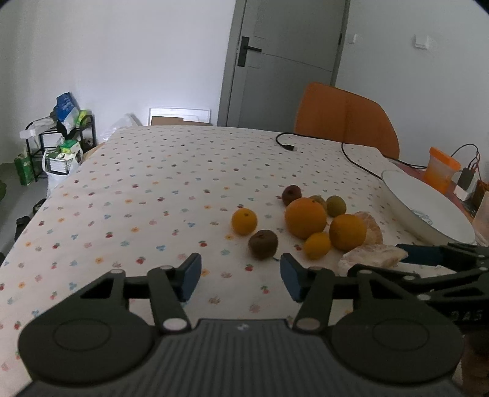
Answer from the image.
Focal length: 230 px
Input: depth of the dark brown round fruit at pixel 263,243
Answer in meters. Just the number.
Output: 0.187
Input: Which is nearest the camera out of the small orange fruit at pixel 243,221 and the white plate?
Output: small orange fruit
Input: How much is the width of the dark brown round fruit at pixel 263,243? Answer in meters. Just the number.
Output: 0.025
Input: What is the true 3D distance from the dark brown round fruit at pixel 263,243 to the small orange fruit at pixel 243,221? Answer in meters. Just the number.
Output: 0.031
